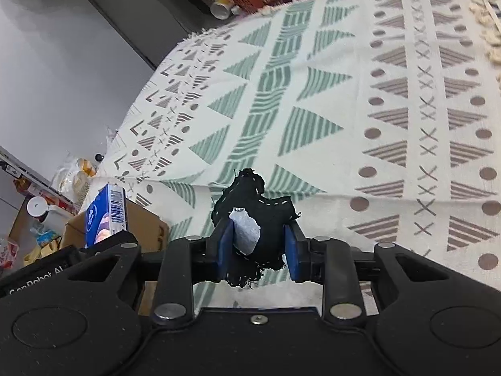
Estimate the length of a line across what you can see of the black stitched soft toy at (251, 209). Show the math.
Real size ≈ 5.3 cm
Endpoints: (242, 170), (266, 268)
Apparent size = sqrt((266 - 242)^2 + (268 - 170)^2) = 101 px
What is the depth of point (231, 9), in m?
0.791
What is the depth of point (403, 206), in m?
0.239
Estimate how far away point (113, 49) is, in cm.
151.1
